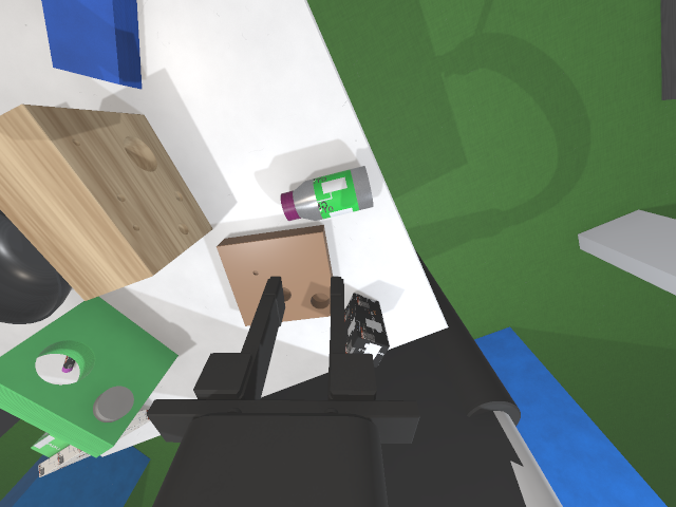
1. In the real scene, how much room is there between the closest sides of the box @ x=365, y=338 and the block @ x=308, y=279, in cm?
Approximately 1.2 cm
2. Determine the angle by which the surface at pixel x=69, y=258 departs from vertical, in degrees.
Approximately 90 degrees
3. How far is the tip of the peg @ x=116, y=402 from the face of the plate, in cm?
Approximately 1.0 cm
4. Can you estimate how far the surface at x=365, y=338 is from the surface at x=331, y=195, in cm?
Approximately 15.1 cm
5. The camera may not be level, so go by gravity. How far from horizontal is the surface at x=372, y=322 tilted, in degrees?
Approximately 90 degrees
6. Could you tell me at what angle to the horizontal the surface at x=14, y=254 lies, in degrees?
Approximately 5 degrees
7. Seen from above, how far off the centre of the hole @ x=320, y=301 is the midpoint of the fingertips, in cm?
Approximately 10.1 cm
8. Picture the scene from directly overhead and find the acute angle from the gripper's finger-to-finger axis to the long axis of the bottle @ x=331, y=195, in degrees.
Approximately 14 degrees
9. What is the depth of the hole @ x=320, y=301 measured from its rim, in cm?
Approximately 1.5 cm
